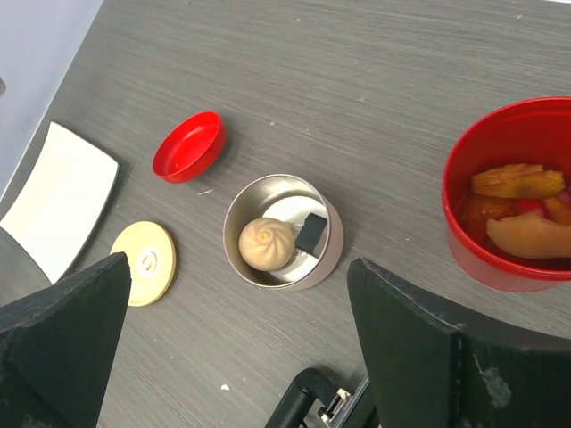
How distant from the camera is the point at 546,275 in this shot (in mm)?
222

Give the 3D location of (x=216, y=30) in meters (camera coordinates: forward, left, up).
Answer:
(0.564, 0.103, 0.271)

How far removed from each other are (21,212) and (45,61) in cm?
31.7

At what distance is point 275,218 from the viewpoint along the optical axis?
448mm

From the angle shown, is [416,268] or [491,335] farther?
[416,268]

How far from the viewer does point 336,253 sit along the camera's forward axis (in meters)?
0.399

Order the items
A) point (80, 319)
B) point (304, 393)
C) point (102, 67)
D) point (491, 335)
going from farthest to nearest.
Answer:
point (102, 67), point (304, 393), point (80, 319), point (491, 335)

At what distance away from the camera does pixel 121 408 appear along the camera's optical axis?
48.1 centimetres

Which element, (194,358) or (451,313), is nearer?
(451,313)

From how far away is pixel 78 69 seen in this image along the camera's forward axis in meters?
0.679

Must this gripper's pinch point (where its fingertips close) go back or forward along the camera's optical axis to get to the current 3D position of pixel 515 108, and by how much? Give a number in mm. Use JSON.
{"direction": "forward", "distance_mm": 100}

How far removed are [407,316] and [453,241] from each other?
9.76 inches

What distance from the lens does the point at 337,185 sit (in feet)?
1.438

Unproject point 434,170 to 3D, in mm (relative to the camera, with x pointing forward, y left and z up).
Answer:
(403, -148, 43)

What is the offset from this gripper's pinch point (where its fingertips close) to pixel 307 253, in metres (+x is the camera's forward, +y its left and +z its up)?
(0.249, -0.040, -0.021)

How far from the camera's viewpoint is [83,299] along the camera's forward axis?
0.101 metres

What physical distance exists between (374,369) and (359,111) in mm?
370

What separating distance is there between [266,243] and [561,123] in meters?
0.255

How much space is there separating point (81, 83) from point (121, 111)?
138 millimetres

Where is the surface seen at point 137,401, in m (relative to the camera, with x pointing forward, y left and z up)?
(0.474, 0.190, -0.242)

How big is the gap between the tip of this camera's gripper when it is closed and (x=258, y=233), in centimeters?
25.9

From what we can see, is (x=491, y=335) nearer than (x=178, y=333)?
Yes

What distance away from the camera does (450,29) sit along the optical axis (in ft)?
1.411

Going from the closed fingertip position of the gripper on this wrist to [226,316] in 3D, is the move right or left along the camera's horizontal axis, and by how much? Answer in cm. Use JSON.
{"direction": "left", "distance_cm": 5.2}

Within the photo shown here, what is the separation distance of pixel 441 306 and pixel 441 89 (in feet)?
1.232

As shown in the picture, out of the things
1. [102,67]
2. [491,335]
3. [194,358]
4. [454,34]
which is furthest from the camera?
[102,67]

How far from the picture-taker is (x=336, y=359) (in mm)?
397
